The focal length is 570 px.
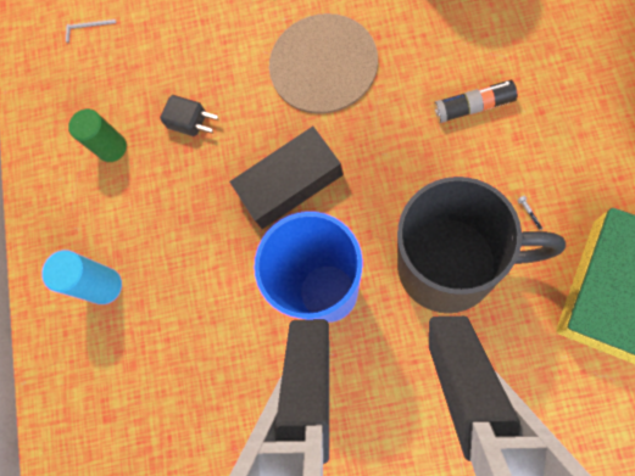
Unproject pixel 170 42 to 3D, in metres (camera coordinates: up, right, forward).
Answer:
(0.183, -0.138, 0.539)

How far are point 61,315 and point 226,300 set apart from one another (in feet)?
0.47

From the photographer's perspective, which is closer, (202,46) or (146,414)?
(146,414)

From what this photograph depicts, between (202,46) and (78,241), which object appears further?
(202,46)

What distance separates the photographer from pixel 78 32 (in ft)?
1.82

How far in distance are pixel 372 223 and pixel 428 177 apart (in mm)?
60

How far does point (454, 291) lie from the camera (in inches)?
13.90

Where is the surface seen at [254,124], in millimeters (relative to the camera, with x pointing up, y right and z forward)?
(100, -56, 505)

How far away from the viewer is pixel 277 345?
0.45 metres

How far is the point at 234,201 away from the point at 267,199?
4.4 centimetres

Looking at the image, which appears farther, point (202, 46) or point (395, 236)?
point (202, 46)

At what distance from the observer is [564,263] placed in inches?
17.27

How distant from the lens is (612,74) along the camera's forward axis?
0.47 metres

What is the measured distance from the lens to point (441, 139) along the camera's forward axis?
47.8 centimetres

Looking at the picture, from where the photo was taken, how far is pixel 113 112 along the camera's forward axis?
1.729 ft

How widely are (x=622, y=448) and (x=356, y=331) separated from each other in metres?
0.21

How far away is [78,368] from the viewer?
469mm

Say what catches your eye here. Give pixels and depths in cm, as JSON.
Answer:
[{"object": "charger", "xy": [185, 116], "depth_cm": 49.3}, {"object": "bolt", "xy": [529, 212], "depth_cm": 44.7}, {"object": "cup", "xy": [310, 267], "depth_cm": 44.9}, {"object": "battery", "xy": [475, 101], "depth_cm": 46.4}, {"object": "mug", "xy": [463, 244], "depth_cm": 44.9}, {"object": "block", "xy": [287, 177], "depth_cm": 46.0}]
